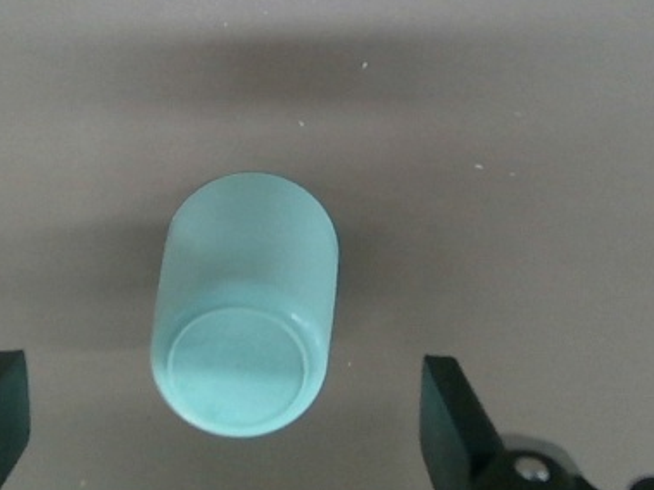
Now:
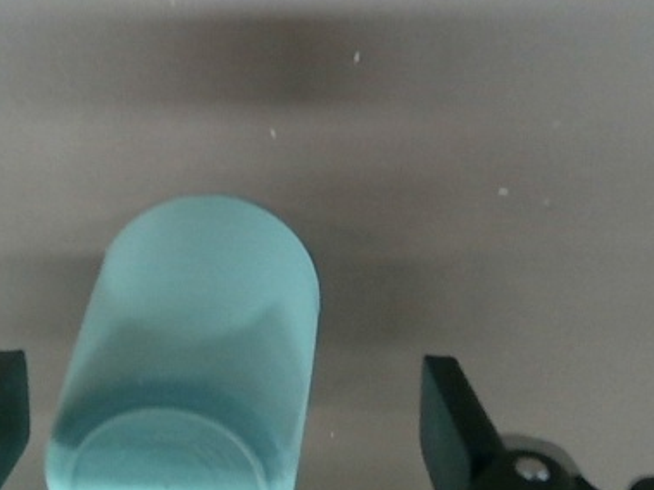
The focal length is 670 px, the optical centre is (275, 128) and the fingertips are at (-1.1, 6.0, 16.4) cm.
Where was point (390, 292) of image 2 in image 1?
[393, 247]
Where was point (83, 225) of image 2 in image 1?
[151, 197]
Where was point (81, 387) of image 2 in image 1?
[173, 301]
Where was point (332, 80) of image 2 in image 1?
[346, 83]
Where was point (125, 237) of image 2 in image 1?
[191, 203]
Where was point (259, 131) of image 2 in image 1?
[291, 124]
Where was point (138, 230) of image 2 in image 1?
[202, 197]
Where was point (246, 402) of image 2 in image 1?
[293, 305]
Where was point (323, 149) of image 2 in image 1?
[340, 135]
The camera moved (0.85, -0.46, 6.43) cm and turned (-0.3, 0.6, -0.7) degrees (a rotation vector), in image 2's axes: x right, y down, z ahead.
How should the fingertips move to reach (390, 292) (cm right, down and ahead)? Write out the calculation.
Same point in image 1: (393, 247)
Lens distortion: small
Without the rotation = (393, 247) rotated by (0.3, -0.6, 0.7) degrees = (384, 245)
Parallax in y = 245 - 292 = -47 px
Pixels from centre = 245 - 128 = 117 px
Depth = (focal length * move down - pixels from centre * move ahead) / parallax = (670 * (-0.46) - 117 * 6.43) / (-47) = (-308.2 - 752.31) / (-47) = -1060.51 / (-47) = 22.6 cm
Right of the camera = (x - centre x) * depth / focal length = (390 - 275) * 22.6 / 670 = 3.9 cm
Down from the camera = (y - centre y) * depth / focal length = (292 - 128) * 22.6 / 670 = 5.5 cm
Offset = (right, down, depth) - fingertips = (3.9, 5.5, 22.6) - (-1.1, 6.0, 16.4) = (5.0, -0.5, 6.2) cm
Between the fingers? no
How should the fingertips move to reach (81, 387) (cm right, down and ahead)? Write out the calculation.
Same point in image 1: (173, 301)
Lens distortion: small
Without the rotation = (173, 301) rotated by (0.3, -0.6, 0.7) degrees = (164, 296)
Parallax in y = 296 - 387 = -91 px
Pixels from centre = 296 - 128 = 168 px
Depth = (focal length * move down - pixels from centre * move ahead) / parallax = (670 * (-0.46) - 168 * 6.43) / (-91) = (-308.2 - 1080.24) / (-91) = -1388.44 / (-91) = 15.3 cm
Right of the camera = (x - centre x) * depth / focal length = (81 - 275) * 15.3 / 670 = -4.4 cm
Down from the camera = (y - centre y) * depth / focal length = (387 - 128) * 15.3 / 670 = 5.9 cm
Offset = (right, down, depth) - fingertips = (-4.4, 5.9, 15.3) - (-1.1, 6.0, 16.4) = (-3.3, -0.1, -1.1) cm
Between the fingers? maybe
